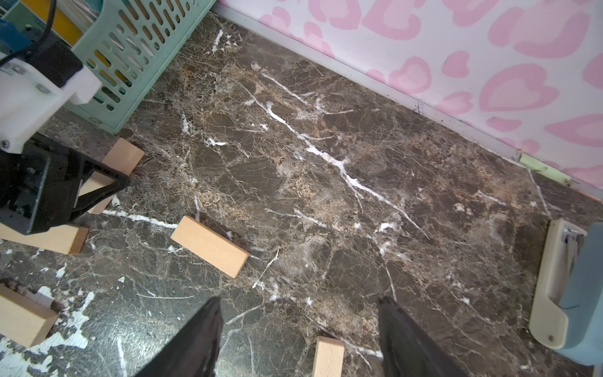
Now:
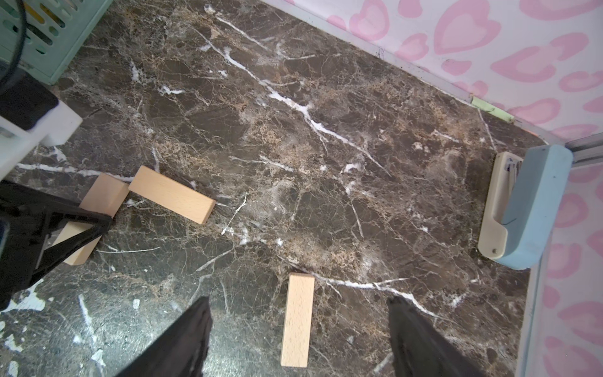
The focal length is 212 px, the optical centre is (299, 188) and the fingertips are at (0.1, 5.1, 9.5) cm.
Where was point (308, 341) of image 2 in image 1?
out of view
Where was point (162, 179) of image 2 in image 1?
[202, 230]
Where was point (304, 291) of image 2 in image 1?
[333, 357]
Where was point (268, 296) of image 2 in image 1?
[295, 359]
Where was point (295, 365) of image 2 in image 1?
out of view
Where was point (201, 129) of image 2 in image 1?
[240, 180]
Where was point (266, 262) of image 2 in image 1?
[295, 322]
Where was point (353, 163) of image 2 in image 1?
[389, 222]
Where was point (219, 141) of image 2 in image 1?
[256, 192]
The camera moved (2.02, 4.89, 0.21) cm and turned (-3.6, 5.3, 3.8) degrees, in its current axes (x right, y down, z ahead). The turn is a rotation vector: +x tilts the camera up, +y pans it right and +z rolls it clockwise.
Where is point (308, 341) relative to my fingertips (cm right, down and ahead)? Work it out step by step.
Same point in image 1: out of view, so can't triangulate
Estimated depth: about 23.8 cm
Right of the camera: about 1.0 cm
Down from the camera: about 16.0 cm
From the fingertips = (right, down, depth) - fingertips = (1.0, 16.0, 23.8) - (0.1, 5.1, 9.5) = (0.9, 10.9, 14.3) cm
Is that point where the fingertips would close? no
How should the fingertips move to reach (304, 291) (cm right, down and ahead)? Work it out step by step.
Same point in image 1: (333, 357)
Lens distortion: small
Without the rotation = (333, 357) rotated by (3.6, -5.3, -3.8) degrees = (322, 333)
Shift in y = 333 - 291 = 42 px
Pixels from centre = 333 - 188 = 145 px
Depth = (focal length * move down - pixels from centre * move ahead) / shift = (212 * 4.89 - 145 * 0.21) / 42 = (1036.68 - 30.45) / 42 = 1006.23 / 42 = 24.0 cm
Right of the camera: about 0.6 cm
Down from the camera: about 10.8 cm
From the fingertips = (right, down, depth) - fingertips = (0.6, 10.8, 24.0) - (0.1, 5.1, 9.5) = (0.5, 5.7, 14.5) cm
Is that point where the fingertips would close? no
